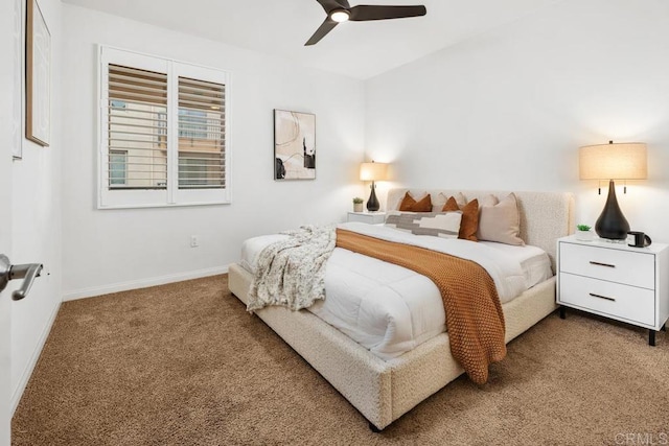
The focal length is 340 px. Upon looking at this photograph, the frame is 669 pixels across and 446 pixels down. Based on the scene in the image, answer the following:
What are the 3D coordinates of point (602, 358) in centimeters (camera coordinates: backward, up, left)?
(-211, -83, -164)

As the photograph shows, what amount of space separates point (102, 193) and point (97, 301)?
0.99 m

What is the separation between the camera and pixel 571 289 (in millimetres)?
2602

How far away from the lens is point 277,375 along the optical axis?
1.95 m

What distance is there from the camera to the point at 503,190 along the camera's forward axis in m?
3.40

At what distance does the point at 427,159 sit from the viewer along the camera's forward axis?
4.18 meters

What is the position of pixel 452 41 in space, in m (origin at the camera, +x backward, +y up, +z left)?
(-3.69, 1.95, -1.26)

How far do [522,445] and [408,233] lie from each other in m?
1.93

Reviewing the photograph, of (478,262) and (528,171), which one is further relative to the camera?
(528,171)

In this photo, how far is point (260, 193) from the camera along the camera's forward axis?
4.20 meters

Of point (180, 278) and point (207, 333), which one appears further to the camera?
point (180, 278)

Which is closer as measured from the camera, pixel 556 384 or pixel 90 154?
pixel 556 384

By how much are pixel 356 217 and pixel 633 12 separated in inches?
127

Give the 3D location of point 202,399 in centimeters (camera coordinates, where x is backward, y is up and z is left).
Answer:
(-175, -90, 67)

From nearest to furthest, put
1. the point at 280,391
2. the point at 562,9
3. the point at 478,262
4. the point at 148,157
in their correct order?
the point at 280,391, the point at 478,262, the point at 562,9, the point at 148,157

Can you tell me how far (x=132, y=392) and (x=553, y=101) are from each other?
3.76 metres

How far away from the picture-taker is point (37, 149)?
2225 mm

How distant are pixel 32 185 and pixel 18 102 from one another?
23.1 inches

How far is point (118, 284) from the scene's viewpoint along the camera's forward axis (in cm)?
338

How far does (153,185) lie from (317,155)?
205cm

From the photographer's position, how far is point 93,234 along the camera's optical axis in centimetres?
323

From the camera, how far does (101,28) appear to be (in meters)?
3.15

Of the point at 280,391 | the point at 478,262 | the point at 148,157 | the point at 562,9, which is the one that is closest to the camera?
the point at 280,391
